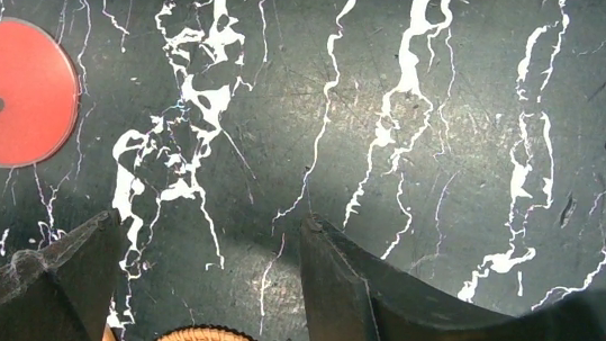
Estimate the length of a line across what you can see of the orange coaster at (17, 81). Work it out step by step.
Physical size ≈ 8.7 cm
Opposite edges: (17, 19), (17, 165)
Apparent size = 165 - 19 = 146 px
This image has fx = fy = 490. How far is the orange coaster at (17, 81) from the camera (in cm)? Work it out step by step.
Distance from the camera = focal length * physical size / apparent size = 490 * 8.7 / 146 = 29.2 cm
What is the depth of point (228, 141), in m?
0.259
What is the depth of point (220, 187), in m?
0.259
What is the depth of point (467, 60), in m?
0.233
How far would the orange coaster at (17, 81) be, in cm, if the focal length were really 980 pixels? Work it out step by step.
Distance from the camera = focal length * physical size / apparent size = 980 * 8.7 / 146 = 58.4 cm
